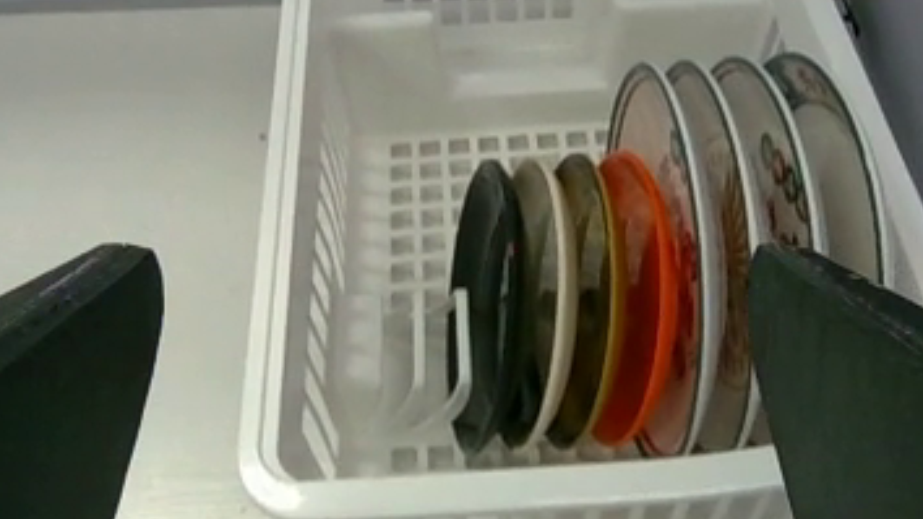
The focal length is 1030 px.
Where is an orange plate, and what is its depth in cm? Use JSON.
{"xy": [650, 246], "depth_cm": 47.2}
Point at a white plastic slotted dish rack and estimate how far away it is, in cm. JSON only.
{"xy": [470, 16], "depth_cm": 74.3}
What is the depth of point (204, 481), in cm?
55.6
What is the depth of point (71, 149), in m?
0.723
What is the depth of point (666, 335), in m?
0.457
